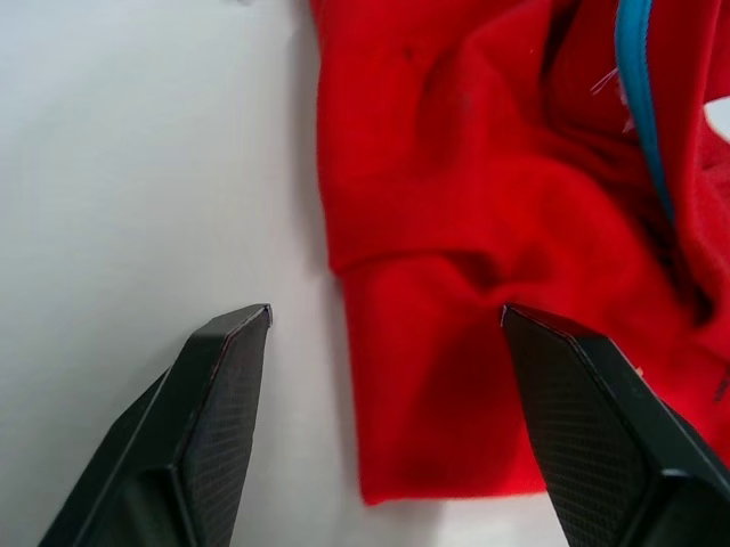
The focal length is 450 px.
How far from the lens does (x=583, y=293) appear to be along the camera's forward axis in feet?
0.388

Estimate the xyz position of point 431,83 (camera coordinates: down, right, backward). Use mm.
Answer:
(-54, 19, -128)

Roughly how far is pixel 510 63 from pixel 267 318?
104 millimetres

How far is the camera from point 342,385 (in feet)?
0.330

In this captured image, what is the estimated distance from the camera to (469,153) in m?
0.114

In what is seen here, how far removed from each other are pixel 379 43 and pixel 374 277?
6.9cm

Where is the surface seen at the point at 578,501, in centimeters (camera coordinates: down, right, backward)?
(3.6, 3.3, -6.9)

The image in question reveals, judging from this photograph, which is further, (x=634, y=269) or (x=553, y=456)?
(x=634, y=269)

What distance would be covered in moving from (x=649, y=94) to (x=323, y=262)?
10.0cm

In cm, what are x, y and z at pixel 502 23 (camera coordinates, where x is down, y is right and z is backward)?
(-7.1, 4.0, -12.8)

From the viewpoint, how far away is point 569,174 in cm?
12.8

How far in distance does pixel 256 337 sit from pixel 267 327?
0.011m

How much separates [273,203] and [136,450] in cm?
7.2

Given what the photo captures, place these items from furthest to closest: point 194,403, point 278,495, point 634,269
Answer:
point 634,269, point 278,495, point 194,403

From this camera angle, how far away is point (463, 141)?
115mm

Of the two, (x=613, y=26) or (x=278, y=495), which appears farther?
(x=613, y=26)

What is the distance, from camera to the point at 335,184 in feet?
0.362

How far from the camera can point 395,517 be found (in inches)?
3.73

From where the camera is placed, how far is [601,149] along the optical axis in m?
0.136

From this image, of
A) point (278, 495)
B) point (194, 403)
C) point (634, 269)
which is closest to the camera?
point (194, 403)

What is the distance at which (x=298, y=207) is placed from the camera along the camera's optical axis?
11.7 centimetres

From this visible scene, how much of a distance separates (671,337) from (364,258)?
0.087 metres
